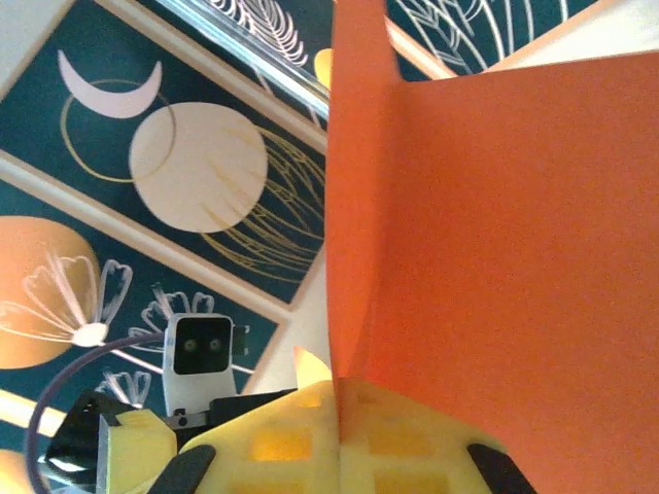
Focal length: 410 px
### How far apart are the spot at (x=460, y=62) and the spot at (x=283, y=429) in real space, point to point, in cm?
62.0cm.

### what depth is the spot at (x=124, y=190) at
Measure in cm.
73.8cm.

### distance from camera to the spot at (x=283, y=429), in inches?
2.8in.

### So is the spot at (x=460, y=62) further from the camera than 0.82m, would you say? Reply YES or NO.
NO.

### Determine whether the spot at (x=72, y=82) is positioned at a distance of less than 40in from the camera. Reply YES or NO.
YES.

